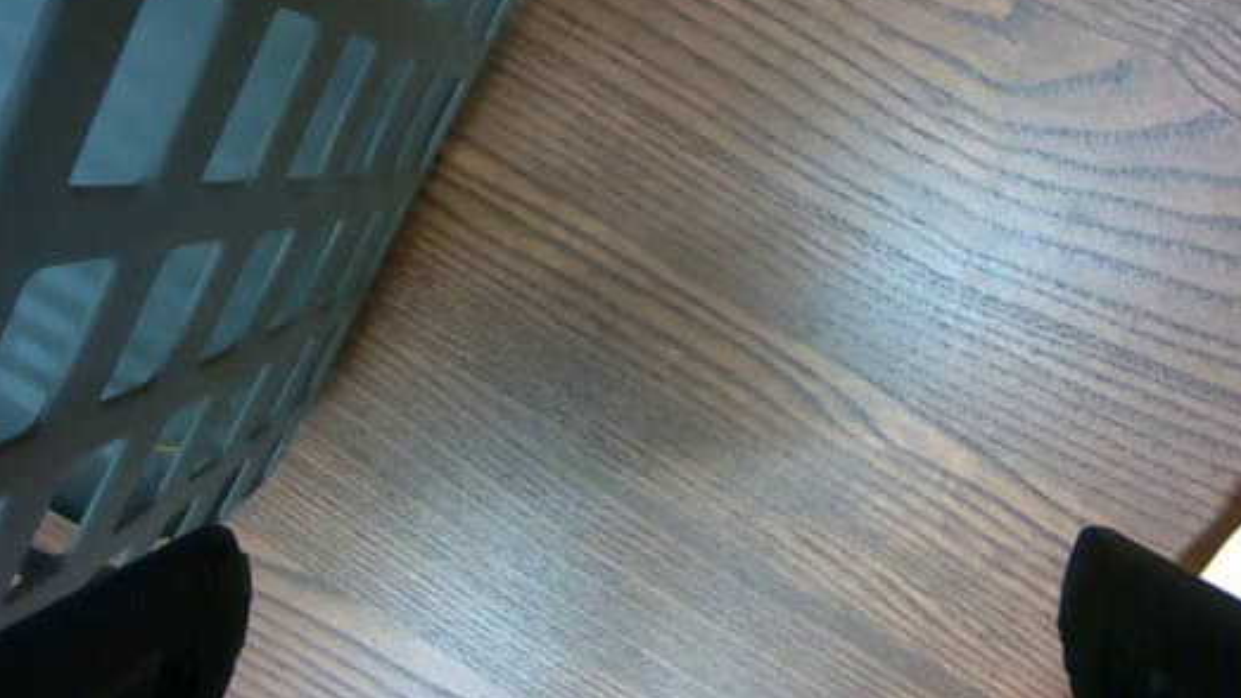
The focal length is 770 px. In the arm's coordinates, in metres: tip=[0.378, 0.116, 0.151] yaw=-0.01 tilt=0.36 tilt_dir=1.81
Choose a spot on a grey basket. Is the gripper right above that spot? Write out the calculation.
Grey basket: at (74, 366)
Spot straight below the gripper: (687, 350)
Error right in the image ≈ -0.075 m
Error up in the image ≈ 0.023 m (measured parallel to the ground, though from here the point appears below the landing spot)
Image right, in the arm's axes = (cos(yaw), sin(yaw)) = (cos(-0.01), sin(-0.01)) = (1.000, -0.010)
Image up, in the arm's axes = (-sin(yaw), cos(yaw)) = (0.010, 1.000)
Move = error right × image right + error up × image up = -0.075 × (1.000, -0.010) + 0.023 × (0.010, 1.000) = (-0.075, 0.024) m
New position = tip + move = (0.378, 0.116) + (-0.075, 0.024) = (0.303, 0.140) m
Distance to move = √((-0.075)² + 0.024²) = 0.079 m
Lined up (within 0.02 m)? 0.079 ≥ 0.02, so no
